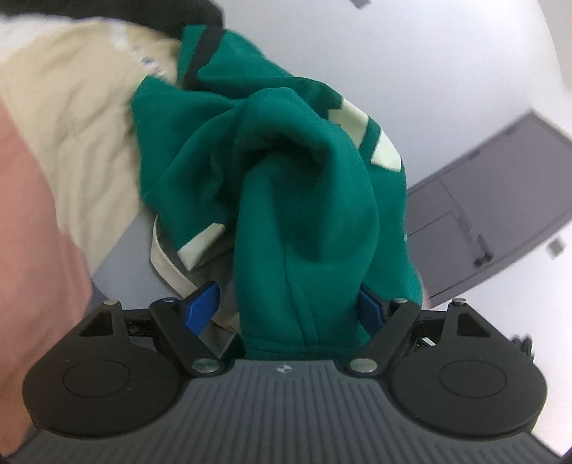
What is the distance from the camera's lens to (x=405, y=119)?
4.677 feet

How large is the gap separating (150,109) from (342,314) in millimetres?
240

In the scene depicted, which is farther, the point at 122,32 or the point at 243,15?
the point at 243,15

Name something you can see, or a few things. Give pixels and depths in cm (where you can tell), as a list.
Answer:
- cream strap [167,265]: 19.9 cm
- bed cover [71,117]: 15.7 cm
- white wall [412,53]: 114.7 cm
- green sweatshirt [304,200]
- grey door [500,200]: 120.8 cm

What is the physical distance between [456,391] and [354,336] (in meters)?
0.090

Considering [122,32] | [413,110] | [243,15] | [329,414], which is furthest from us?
[413,110]

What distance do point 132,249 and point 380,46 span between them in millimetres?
1527

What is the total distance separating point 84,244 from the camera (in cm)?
14.9

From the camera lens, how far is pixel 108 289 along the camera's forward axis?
15.4 cm

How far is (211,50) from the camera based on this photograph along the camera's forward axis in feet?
1.005

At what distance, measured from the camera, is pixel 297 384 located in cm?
5.4

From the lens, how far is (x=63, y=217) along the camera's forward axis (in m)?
0.137

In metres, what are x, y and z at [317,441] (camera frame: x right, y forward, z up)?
(0.006, 0.037, -0.040)

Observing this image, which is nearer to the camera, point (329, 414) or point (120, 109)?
point (329, 414)

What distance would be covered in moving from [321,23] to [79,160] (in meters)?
1.405

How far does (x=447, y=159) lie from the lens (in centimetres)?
158.9

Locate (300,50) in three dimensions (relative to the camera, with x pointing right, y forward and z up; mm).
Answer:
(78, 1188, 933)

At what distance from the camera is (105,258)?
0.530 ft
